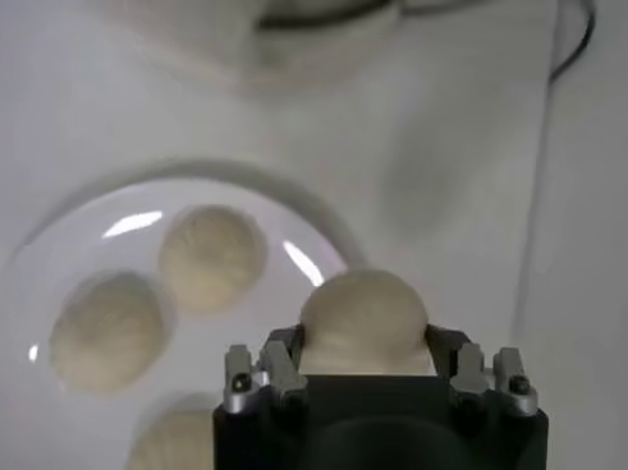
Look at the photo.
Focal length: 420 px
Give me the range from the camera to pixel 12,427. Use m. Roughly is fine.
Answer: 0.38 m
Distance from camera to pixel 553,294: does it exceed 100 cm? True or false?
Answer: False
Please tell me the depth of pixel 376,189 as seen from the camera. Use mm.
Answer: 456 mm
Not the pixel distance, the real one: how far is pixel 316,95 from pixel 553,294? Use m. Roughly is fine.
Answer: 0.36 m
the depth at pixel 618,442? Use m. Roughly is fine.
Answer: 0.50 m
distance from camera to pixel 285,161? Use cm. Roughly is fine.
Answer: 44 cm
